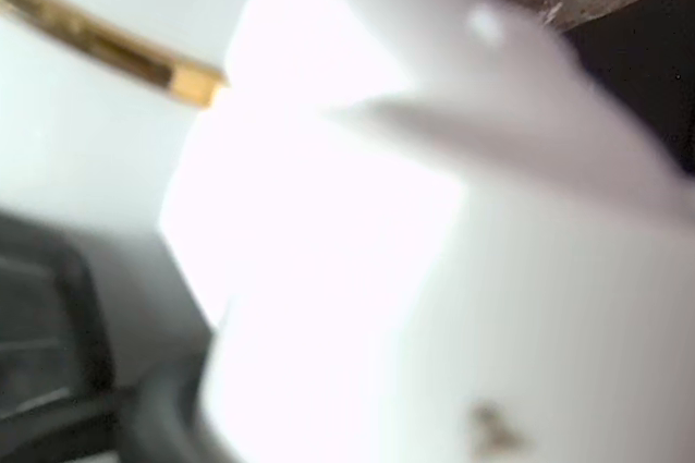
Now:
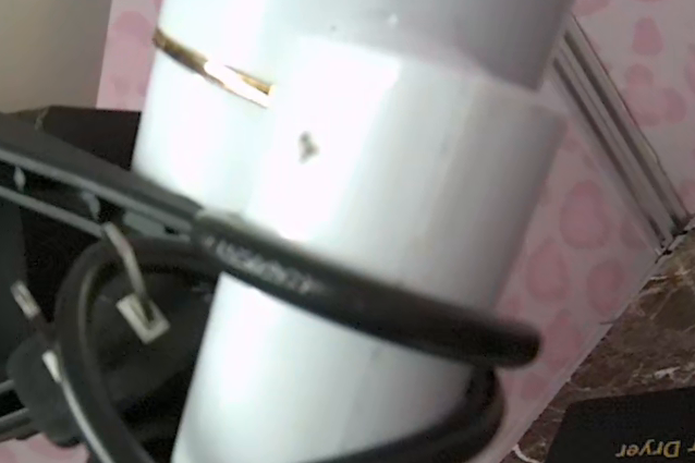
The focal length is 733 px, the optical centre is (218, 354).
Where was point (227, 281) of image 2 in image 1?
moved
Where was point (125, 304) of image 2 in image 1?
moved
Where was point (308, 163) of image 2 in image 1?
moved
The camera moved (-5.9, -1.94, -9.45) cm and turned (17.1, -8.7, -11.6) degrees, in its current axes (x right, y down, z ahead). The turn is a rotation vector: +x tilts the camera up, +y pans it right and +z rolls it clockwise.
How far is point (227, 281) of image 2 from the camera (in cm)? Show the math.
In image 1: it moved, so can't triangulate
Estimated depth ≈ 8.5 cm
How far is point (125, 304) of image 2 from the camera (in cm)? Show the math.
In image 1: it moved, so can't triangulate
Estimated depth ≈ 9.9 cm
